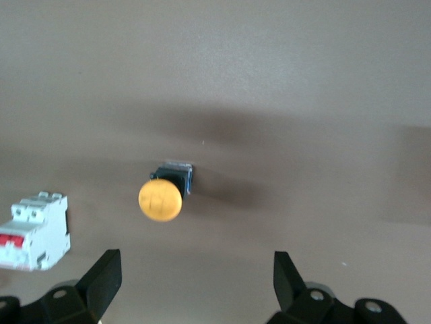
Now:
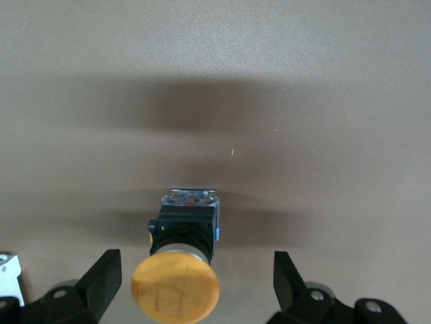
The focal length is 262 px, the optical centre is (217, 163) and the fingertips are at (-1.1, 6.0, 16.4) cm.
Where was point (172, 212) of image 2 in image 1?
[164, 170]
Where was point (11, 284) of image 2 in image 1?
[61, 215]
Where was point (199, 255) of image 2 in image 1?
[173, 185]
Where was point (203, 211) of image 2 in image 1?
[181, 171]
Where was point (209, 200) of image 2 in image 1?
[186, 168]
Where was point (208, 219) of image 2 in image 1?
[183, 175]
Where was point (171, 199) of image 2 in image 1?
[164, 165]
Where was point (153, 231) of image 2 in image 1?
[152, 178]
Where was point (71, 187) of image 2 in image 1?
[106, 156]
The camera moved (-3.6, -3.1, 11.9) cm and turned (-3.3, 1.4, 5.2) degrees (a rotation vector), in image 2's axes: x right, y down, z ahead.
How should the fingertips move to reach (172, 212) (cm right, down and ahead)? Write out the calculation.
Same point in image 1: (164, 170)
Lens distortion: small
With the camera's turn undone = (164, 170) rotated by (3.3, -1.4, -5.2) degrees = (158, 160)
Parallax in y = 160 − 212 = -52 px
Pixels from centre = 160 − 163 = -3 px
Depth = (focal length × move down − pixels from centre × move ahead) / parallax = (262 × (-3.1) − (-3) × 11.9) / (-52) = (-812.2 − (-35.7)) / (-52) = -776.5 / (-52) = 14.9 cm
Right of the camera = (x − centre x) × depth / focal length = (172 − 217) × 14.9 / 262 = -2.6 cm
Down from the camera = (y − centre y) × depth / focal length = (212 − 163) × 14.9 / 262 = 2.8 cm
From the fingertips = (right, down, depth) − fingertips = (-2.6, 2.8, 14.9) − (-1.1, 6.0, 16.4) = (-1.5, -3.2, -1.5) cm
Between the fingers? no
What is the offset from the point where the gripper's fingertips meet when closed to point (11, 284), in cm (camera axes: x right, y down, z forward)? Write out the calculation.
Same point in image 1: (61, 215)
Lens distortion: small
With the camera's turn undone = (61, 215) rotated by (3.3, -1.4, -5.2) degrees = (59, 214)
Parallax in y = 214 − 284 = -70 px
Pixels from centre = 214 − 163 = 51 px
Depth = (focal length × move down − pixels from centre × move ahead) / parallax = (262 × (-3.1) − 51 × 11.9) / (-70) = (-812.2 − 606.9) / (-70) = -1419.1 / (-70) = 20.3 cm
Right of the camera ≈ -16.1 cm
Down from the camera ≈ 9.5 cm
From the fingertips = (right, down, depth) − fingertips = (-16.1, 9.5, 20.3) − (-1.1, 6.0, 16.4) = (-15.0, 3.5, 3.9) cm
Between the fingers? no
